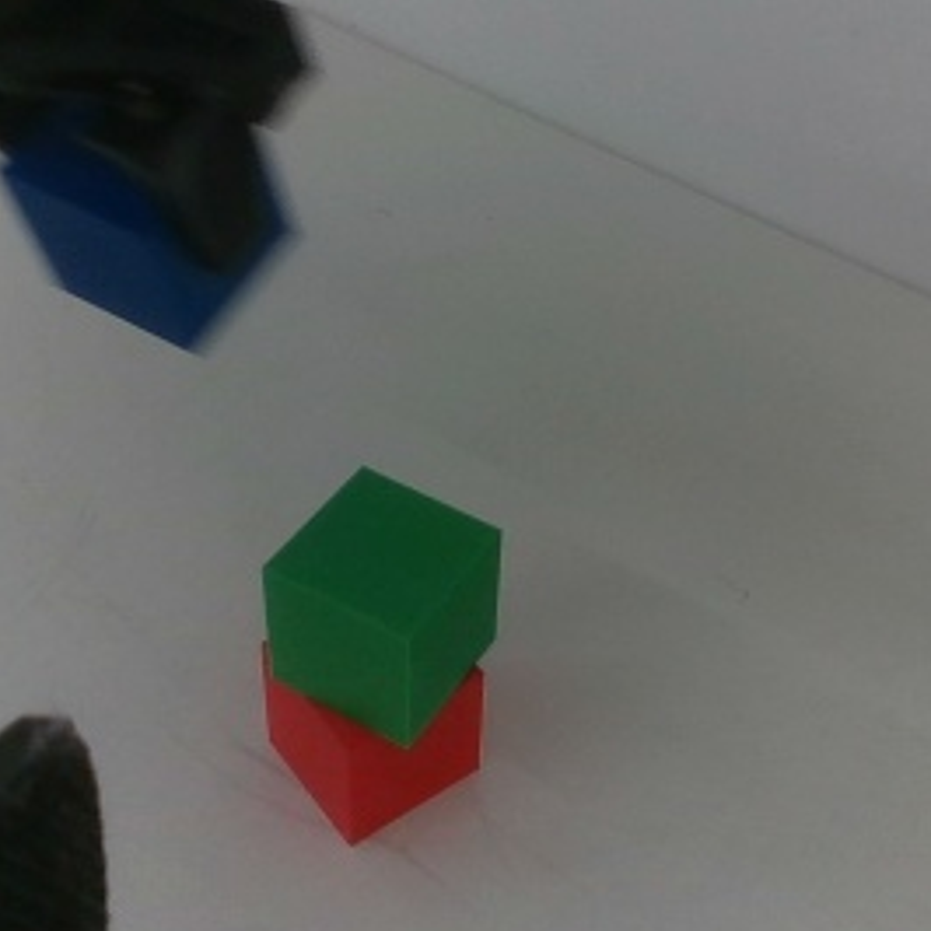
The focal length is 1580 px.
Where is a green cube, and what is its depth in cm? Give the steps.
Location: (383, 572)
Endpoints: (326, 702), (434, 501)
Size in the image = √((434 − 326)² + (702 − 501)²) = 228 px
True size ≈ 6.7 cm
Depth = focal length × true size ÷ size in the image = 1580 × 6.7 ÷ 228 = 46.4 cm
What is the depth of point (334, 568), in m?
0.448
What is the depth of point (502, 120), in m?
0.792
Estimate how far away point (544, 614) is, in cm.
56.7
